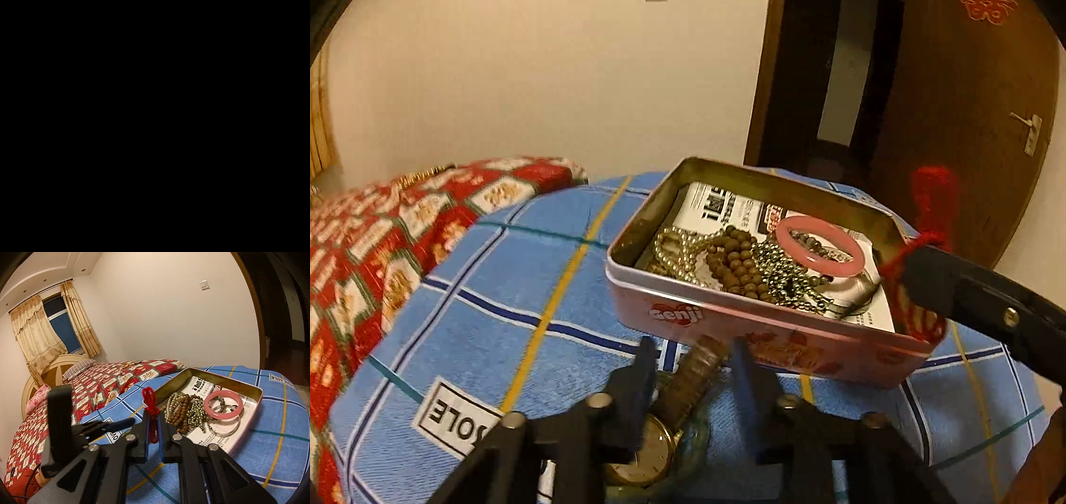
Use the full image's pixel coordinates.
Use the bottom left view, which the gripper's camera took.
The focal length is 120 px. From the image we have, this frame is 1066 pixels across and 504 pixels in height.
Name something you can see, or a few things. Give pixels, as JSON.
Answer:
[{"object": "red patterned quilt", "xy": [97, 383]}, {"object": "open pink tin", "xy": [258, 401]}, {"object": "silver bangle", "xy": [224, 429]}, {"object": "red cord", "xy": [152, 405]}, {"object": "pink bangle", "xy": [223, 407]}, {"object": "blue checked cloth", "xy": [271, 446]}]

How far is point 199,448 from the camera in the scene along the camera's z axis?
68mm

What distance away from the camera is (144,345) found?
1855mm

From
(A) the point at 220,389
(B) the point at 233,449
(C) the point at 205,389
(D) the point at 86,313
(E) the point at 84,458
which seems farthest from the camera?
(D) the point at 86,313

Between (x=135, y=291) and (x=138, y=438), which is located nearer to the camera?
(x=138, y=438)

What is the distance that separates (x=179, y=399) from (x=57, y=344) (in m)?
2.285

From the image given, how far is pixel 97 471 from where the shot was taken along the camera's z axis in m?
0.051

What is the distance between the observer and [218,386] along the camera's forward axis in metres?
0.237

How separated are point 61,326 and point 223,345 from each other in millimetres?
2587

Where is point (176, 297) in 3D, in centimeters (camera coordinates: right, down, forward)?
(27.2, -96.3, 103.4)

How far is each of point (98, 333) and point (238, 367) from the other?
2.394m

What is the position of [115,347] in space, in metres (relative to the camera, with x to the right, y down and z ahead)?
(-0.743, -0.764, 2.321)

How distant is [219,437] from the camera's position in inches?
6.16

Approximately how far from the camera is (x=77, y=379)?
1.269m

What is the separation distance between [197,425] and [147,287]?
1611mm

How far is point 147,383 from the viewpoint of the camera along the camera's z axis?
0.382m

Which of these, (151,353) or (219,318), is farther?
(151,353)

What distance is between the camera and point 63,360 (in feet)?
5.352
